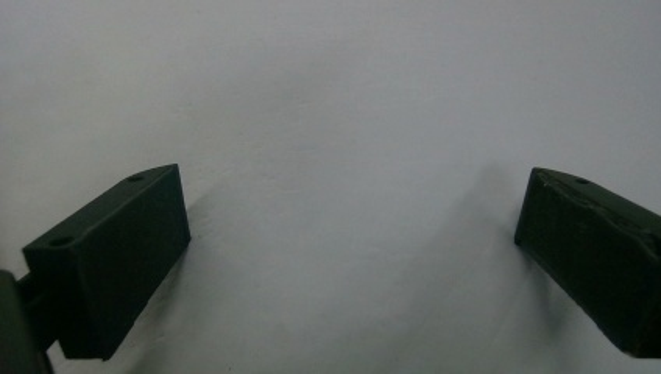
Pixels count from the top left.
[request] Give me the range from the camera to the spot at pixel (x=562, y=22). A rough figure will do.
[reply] 14cm
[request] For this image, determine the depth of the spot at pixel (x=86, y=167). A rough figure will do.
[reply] 10cm
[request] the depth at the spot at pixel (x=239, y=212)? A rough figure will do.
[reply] 10cm
